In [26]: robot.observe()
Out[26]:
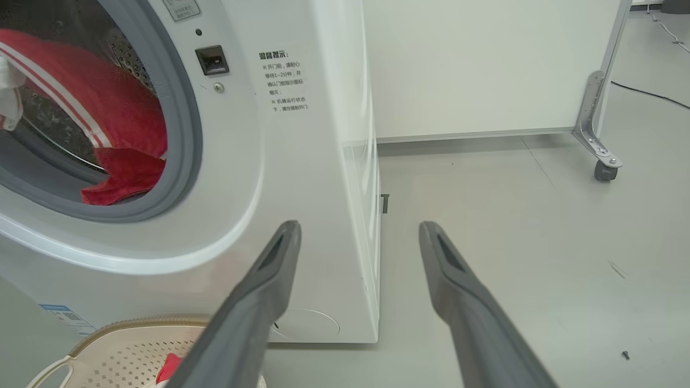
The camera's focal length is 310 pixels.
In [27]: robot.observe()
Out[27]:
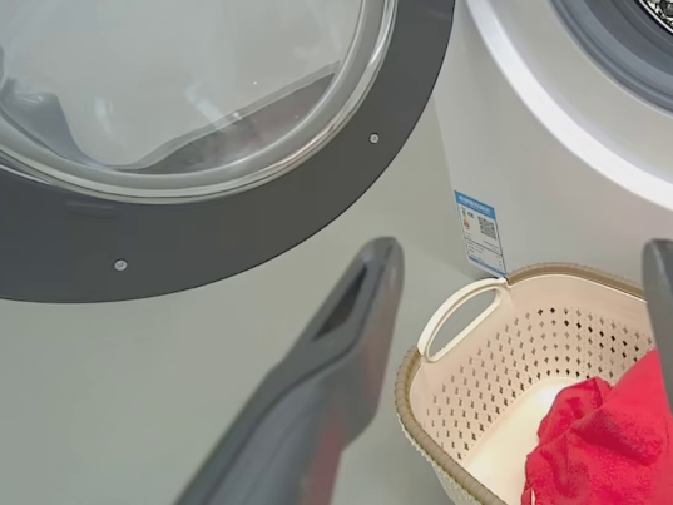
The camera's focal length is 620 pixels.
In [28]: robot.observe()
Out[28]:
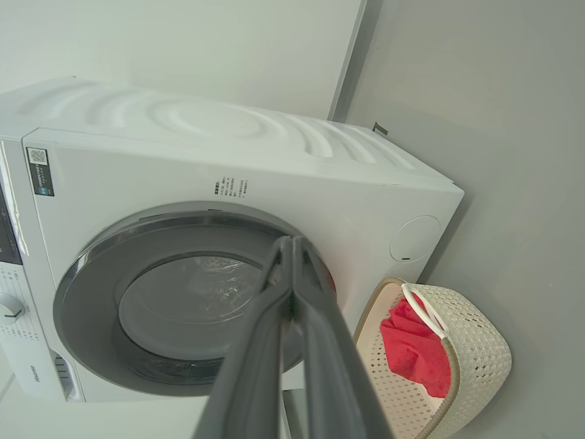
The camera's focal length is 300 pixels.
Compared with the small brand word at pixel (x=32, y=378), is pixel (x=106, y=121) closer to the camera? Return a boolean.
True
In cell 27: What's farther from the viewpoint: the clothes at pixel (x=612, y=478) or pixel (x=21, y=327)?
Pixel (x=21, y=327) is further away.
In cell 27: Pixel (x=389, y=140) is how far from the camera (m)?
Close to 0.479 meters.
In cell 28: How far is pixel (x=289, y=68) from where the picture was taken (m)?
0.873 meters.
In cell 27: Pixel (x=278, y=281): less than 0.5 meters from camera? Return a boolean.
False
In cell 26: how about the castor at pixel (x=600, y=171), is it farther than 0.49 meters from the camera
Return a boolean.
True
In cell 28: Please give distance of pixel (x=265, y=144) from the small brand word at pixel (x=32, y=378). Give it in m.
roughly 0.613 meters
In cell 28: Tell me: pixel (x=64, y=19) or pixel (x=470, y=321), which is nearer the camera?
That would be pixel (x=470, y=321).
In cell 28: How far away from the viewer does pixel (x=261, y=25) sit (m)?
That's 0.793 meters.
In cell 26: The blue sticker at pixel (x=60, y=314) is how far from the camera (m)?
0.493 meters or so.
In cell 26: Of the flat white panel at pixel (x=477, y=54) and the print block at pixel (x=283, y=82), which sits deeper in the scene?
The flat white panel.
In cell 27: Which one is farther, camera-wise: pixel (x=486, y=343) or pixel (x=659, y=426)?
Pixel (x=486, y=343) is farther.
